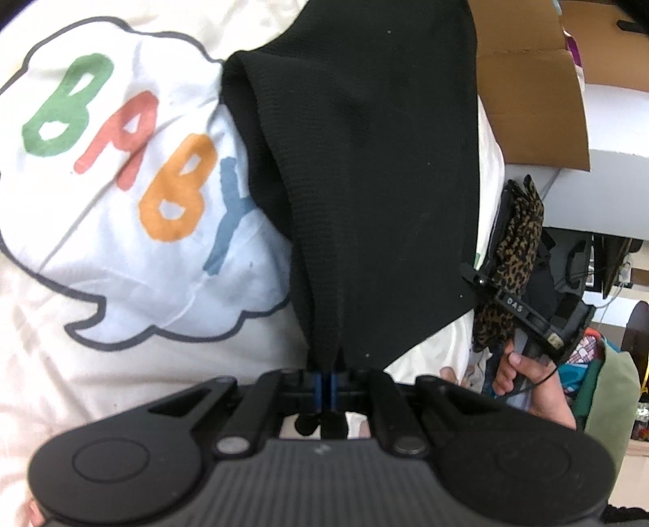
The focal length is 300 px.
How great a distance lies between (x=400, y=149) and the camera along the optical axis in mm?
206

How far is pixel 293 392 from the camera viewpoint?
0.094m

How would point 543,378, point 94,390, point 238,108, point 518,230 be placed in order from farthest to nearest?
1. point 518,230
2. point 543,378
3. point 238,108
4. point 94,390

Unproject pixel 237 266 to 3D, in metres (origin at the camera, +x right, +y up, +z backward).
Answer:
(-0.040, 0.007, -0.136)

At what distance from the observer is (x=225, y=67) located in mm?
108

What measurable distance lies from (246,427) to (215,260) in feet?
0.270

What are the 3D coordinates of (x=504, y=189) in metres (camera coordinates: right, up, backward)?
(0.369, 0.187, -0.506)

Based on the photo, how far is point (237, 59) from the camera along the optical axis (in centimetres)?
10.5

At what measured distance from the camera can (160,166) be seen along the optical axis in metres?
0.102

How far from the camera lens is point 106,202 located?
0.089 metres

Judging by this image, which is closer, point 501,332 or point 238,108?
point 238,108

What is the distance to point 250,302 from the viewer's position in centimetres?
14.3

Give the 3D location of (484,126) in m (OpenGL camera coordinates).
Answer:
(0.274, 0.263, -0.404)

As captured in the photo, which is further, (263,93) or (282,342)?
(282,342)

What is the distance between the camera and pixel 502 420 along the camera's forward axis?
0.062 meters

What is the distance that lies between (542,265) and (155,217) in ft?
2.698

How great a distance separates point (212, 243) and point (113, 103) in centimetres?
7.8

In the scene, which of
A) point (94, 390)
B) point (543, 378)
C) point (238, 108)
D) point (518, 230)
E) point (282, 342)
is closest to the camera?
point (94, 390)

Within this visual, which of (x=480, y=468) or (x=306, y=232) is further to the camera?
(x=306, y=232)

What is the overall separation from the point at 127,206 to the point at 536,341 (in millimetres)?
423

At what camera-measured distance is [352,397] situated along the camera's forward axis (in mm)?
94

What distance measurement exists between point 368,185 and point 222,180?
0.323 feet

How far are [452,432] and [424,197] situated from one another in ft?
0.689
